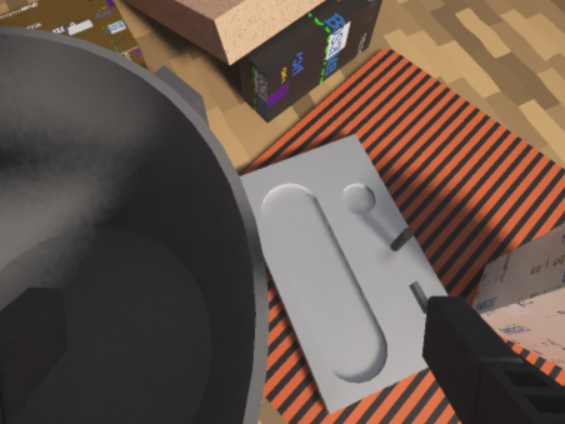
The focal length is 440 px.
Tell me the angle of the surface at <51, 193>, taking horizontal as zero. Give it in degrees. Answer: 69
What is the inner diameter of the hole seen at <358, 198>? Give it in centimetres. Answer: 2.4
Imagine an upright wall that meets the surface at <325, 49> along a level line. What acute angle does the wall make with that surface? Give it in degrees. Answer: 0
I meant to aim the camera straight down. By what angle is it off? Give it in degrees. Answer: 21
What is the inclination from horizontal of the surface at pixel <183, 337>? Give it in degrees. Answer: 0
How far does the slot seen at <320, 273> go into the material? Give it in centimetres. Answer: 0.6
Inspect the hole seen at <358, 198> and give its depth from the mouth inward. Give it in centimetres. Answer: 0.5
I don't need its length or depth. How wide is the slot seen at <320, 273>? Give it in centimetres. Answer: 4.2
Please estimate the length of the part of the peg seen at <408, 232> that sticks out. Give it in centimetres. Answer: 3.1
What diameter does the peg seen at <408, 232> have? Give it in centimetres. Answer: 0.7
